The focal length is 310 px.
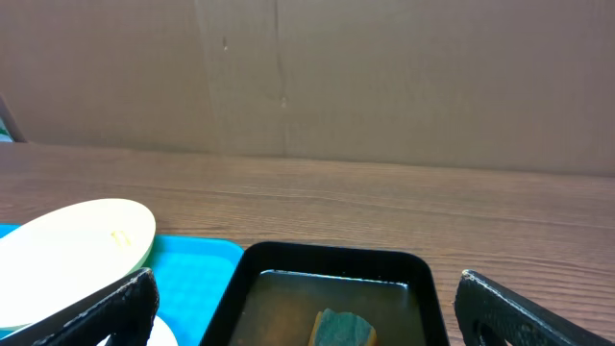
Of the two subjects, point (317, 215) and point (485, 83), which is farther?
point (485, 83)

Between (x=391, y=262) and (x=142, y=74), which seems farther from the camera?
(x=142, y=74)

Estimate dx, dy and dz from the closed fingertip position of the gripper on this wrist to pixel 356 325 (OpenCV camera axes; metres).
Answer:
(0.043, 0.090, 0.157)

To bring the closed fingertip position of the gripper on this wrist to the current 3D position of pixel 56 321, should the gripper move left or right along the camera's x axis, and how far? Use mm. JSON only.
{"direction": "left", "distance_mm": 50}

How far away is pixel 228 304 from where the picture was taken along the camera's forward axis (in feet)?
0.918

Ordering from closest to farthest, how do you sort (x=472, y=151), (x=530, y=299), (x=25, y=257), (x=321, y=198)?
1. (x=530, y=299)
2. (x=25, y=257)
3. (x=321, y=198)
4. (x=472, y=151)

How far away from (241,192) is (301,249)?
0.226 metres

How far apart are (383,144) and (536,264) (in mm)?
321

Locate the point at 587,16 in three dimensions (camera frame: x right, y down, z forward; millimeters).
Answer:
(415, -227, 455)

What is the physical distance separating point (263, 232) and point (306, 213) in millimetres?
73

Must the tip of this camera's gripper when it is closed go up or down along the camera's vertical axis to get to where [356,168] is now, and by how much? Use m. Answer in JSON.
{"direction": "up", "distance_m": 0.041}

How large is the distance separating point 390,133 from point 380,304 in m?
0.367

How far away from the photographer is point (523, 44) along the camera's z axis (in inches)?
19.13

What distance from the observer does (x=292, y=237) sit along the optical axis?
41.3cm

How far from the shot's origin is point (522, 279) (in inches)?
13.20

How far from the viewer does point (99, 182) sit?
1.894 ft

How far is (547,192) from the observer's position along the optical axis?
502 millimetres

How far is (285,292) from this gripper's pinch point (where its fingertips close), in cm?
24.4

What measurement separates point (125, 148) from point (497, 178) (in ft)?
2.594

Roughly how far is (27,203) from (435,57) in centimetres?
72.2

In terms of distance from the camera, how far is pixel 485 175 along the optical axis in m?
0.561

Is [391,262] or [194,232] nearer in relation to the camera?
[391,262]

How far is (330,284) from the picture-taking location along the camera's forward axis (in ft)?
1.079

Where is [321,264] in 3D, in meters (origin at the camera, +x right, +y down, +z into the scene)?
(0.018, 0.100, 0.335)

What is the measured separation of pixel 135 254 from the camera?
0.362 m

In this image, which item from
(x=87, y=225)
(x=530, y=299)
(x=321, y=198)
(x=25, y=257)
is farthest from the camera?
(x=321, y=198)

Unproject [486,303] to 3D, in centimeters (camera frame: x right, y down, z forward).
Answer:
(4.7, 3.4, 7.9)
